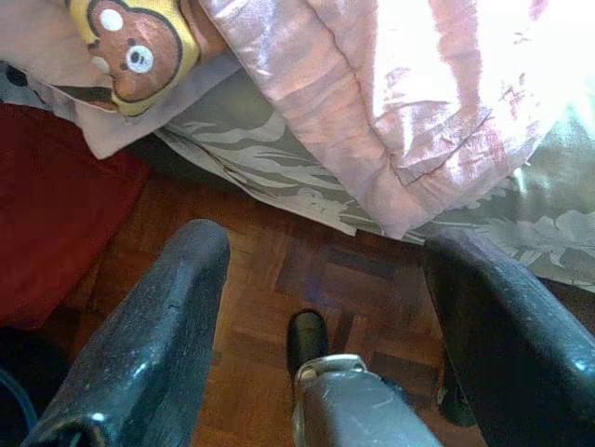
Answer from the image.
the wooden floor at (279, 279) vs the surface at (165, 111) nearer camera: surface at (165, 111)
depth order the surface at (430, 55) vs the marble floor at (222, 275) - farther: Not in this picture
